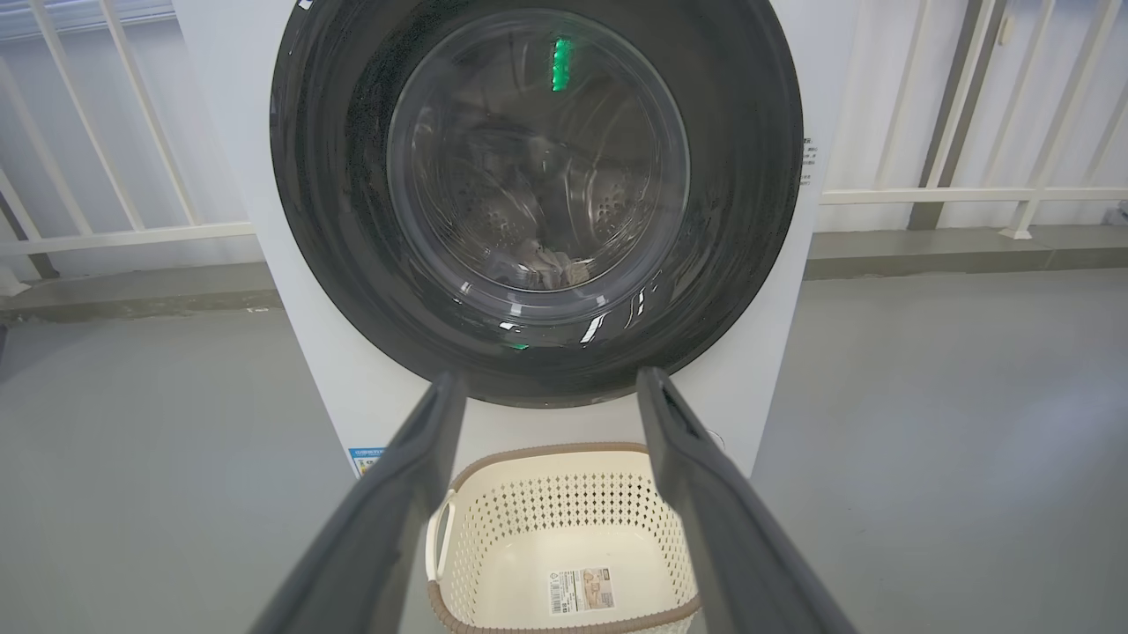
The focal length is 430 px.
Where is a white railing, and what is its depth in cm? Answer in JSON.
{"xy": [1035, 192], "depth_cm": 124.9}
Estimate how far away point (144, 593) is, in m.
0.52
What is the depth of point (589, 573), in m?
0.52
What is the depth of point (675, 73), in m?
0.35
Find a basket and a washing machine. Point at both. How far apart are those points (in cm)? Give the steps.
Basket: pixel (561, 551), depth ~ 54.8 cm
Washing machine: pixel (530, 165), depth ~ 42.3 cm
Offset across the image ~ 45.5 cm
Depth offset = 54.8 - 42.3 = 12.5 cm
Distance = sqrt(offset across the image**2 + depth offset**2) = sqrt(45.5**2 + 12.5**2) = 47.2 cm
